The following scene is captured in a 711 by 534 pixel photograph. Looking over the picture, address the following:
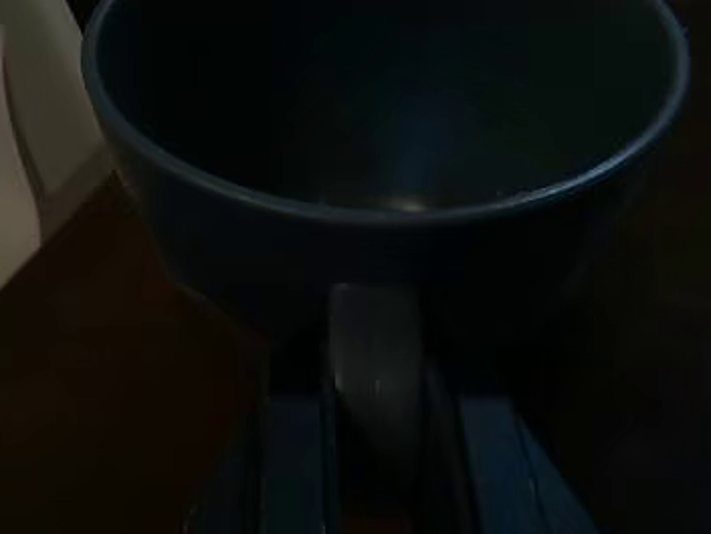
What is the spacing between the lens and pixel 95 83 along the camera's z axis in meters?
0.119

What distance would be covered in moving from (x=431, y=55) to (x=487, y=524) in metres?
0.129

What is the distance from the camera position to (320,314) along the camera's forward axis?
11.1 centimetres

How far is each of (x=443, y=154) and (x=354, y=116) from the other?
0.022m

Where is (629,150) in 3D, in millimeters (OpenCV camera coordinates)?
(38, -16, 118)

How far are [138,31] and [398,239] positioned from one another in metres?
0.075

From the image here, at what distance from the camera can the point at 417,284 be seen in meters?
0.106

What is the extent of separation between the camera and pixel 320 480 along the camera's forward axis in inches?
3.01

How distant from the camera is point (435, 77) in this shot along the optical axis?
18.5 centimetres

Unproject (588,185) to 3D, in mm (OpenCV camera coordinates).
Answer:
(31, -11, 113)

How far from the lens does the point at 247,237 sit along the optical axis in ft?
0.351

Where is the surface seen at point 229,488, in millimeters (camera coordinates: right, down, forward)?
(-12, 21, 77)

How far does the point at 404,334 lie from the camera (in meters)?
0.099

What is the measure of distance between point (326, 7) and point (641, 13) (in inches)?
2.45

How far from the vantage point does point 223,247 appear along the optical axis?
0.113 m

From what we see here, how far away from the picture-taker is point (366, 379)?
0.310ft
